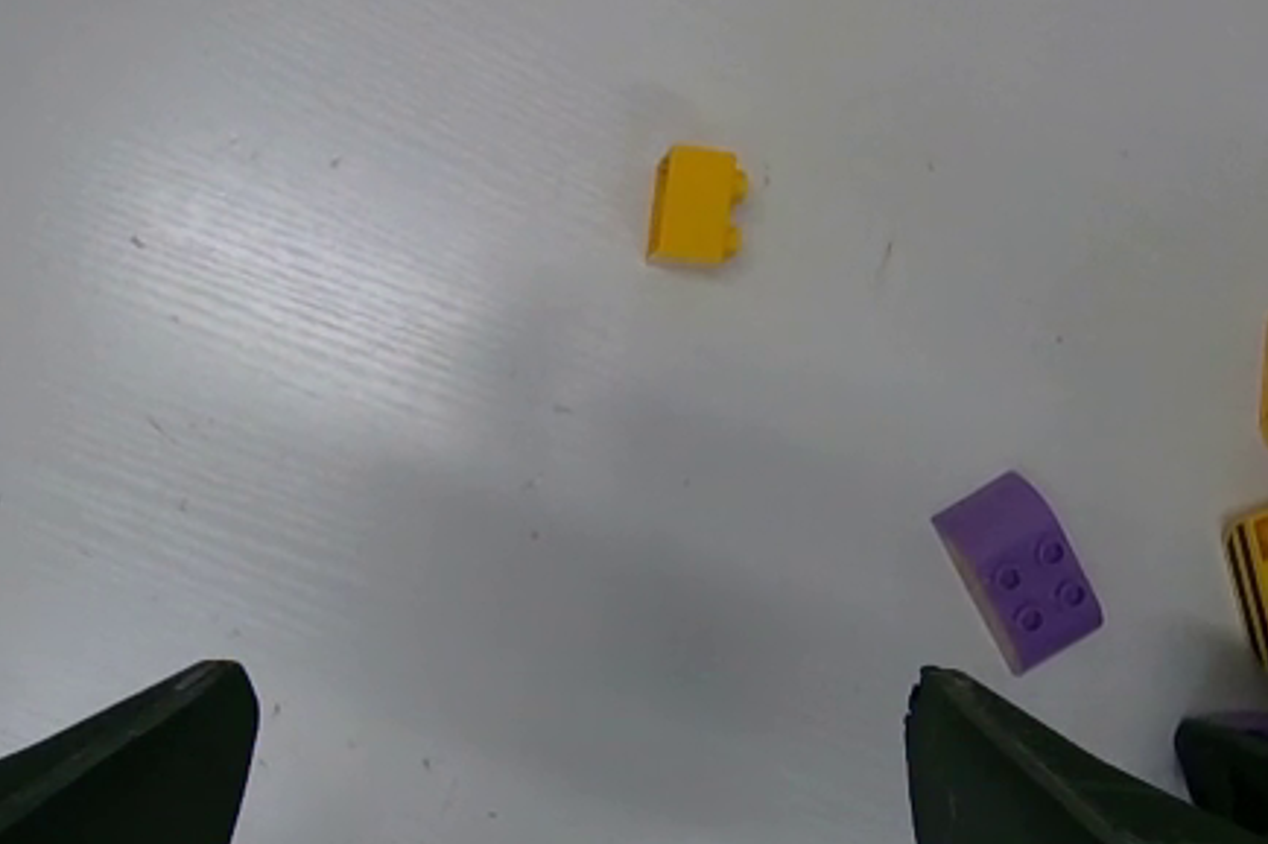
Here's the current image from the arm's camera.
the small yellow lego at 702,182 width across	2.3 cm
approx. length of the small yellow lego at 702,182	3.3 cm
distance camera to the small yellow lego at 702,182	32.7 cm
